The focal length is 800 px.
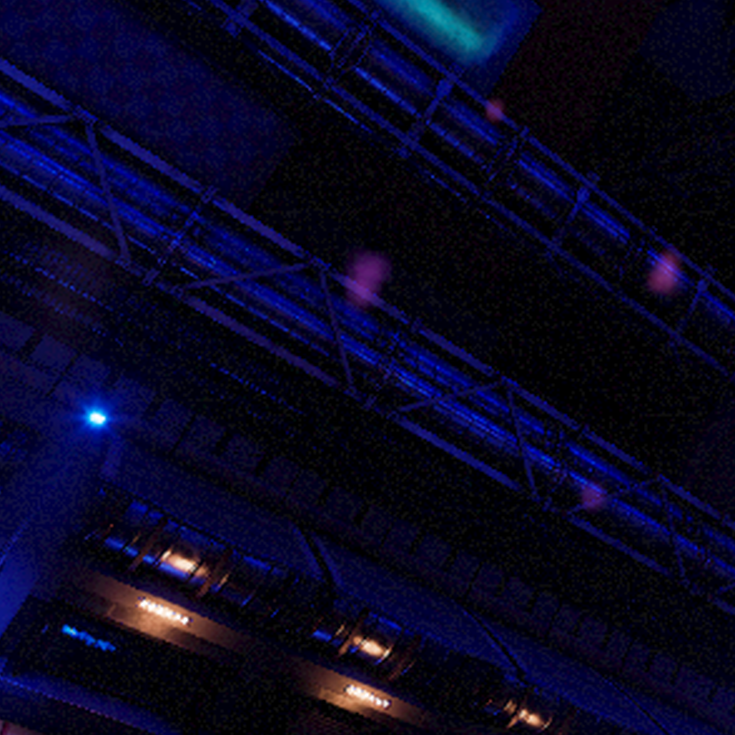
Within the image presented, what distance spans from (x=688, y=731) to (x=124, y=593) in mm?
12954

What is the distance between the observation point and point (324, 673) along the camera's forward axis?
64.0 feet

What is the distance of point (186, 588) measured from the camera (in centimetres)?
2003

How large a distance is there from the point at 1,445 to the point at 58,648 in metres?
4.49

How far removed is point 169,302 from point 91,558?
5511mm

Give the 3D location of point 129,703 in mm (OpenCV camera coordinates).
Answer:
(-4683, 6902, 19306)

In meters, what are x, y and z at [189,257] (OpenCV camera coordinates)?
(-3.30, -2.26, 16.63)

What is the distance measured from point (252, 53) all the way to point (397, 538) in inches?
501

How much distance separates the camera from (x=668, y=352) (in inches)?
1000

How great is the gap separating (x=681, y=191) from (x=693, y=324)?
487 inches

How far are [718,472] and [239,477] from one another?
22.4 metres

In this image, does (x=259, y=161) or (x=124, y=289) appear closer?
(x=124, y=289)

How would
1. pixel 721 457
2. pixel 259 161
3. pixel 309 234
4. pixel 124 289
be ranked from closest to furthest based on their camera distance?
1. pixel 124 289
2. pixel 259 161
3. pixel 309 234
4. pixel 721 457

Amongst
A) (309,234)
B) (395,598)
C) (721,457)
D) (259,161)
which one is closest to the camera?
(395,598)

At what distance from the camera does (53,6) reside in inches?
787

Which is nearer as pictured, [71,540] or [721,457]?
[71,540]

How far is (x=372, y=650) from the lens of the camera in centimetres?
2017

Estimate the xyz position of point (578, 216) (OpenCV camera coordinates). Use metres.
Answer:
(6.18, -4.42, 22.39)

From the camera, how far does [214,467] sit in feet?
60.8

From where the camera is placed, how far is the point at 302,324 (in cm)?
1727

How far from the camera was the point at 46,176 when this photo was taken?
15944mm

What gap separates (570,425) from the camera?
749 inches
